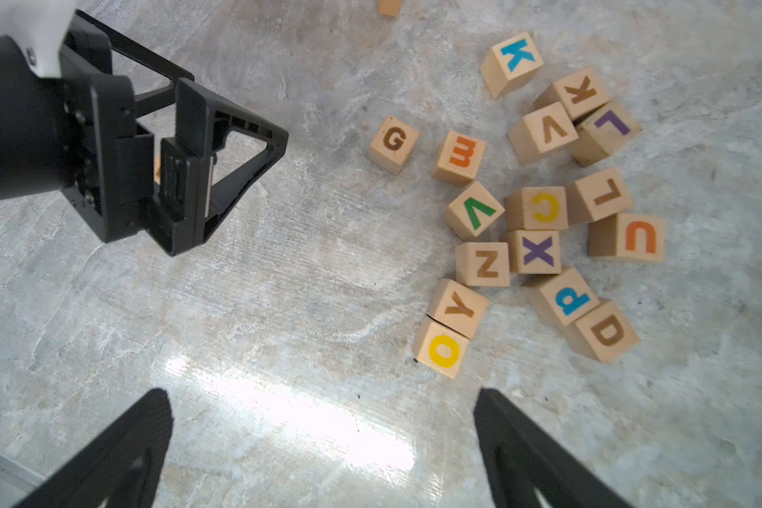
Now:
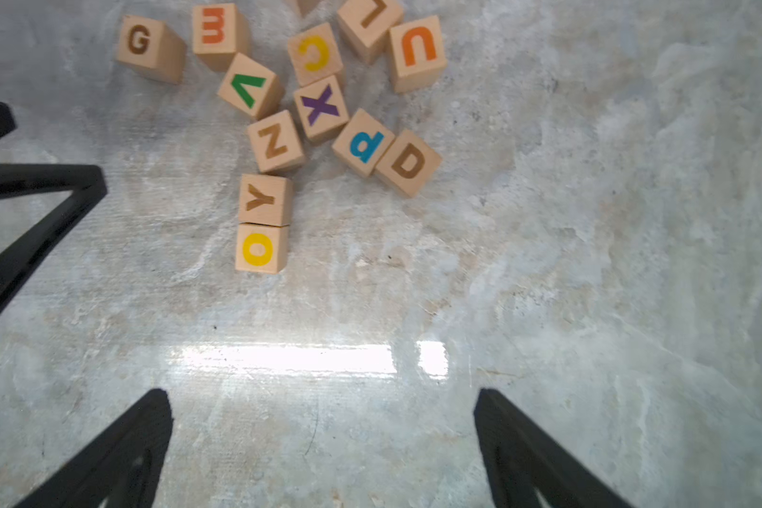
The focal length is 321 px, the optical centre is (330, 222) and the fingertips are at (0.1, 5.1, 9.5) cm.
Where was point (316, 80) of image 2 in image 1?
[540, 229]
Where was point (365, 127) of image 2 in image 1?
[574, 285]
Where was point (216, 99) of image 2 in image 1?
[426, 200]
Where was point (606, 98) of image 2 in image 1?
out of view
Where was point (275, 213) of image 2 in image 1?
[470, 326]
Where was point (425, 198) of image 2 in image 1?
[594, 358]
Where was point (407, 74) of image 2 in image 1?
[624, 255]
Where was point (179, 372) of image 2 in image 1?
[310, 424]
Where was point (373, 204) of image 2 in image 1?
[543, 344]
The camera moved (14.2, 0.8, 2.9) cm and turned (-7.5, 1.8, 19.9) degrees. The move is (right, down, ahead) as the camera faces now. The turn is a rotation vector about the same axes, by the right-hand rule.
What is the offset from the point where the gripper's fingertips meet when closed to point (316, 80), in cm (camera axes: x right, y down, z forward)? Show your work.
Match in image 1: (540, 229)
Lens distortion: small
Without the rotation = (540, 229) rotated by (7.5, -1.8, -19.9) degrees = (513, 117)
Disparity in x = 513 - 316 = 197 px
Pixels from centre = 513 - 330 = 183 px
Depth = (focal length * move right - pixels from centre * move ahead) / disparity = (321 * 14.2 - 183 * 2.9) / 197 = (4558.2 - 530.7) / 197 = 4027.5 / 197 = 20.4 cm
Right of the camera ~ -0.9 cm
Down from the camera ~ -8.5 cm
Offset = (right, down, depth) - fingertips = (-0.9, -8.5, 20.4) - (0.1, 5.1, 9.5) = (-1.0, -13.6, 10.9) cm
Is that point where the fingertips would close? no
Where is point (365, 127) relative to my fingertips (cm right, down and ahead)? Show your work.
Match in image 1: (574, 285)
Lens distortion: small
Without the rotation = (574, 285) rotated by (7.5, -1.8, -19.9) degrees = (558, 160)
Disparity in x = 558 - 365 = 193 px
Pixels from centre = 558 - 330 = 228 px
Depth = (focal length * move right - pixels from centre * move ahead) / disparity = (321 * 14.2 - 228 * 2.9) / 193 = (4558.2 - 661.2) / 193 = 3897 / 193 = 20.2 cm
Right of the camera ~ 2.2 cm
Down from the camera ~ -5.6 cm
Offset = (right, down, depth) - fingertips = (2.2, -5.6, 20.2) - (0.1, 5.1, 9.5) = (2.1, -10.7, 10.7) cm
Is that point where the fingertips would close? no
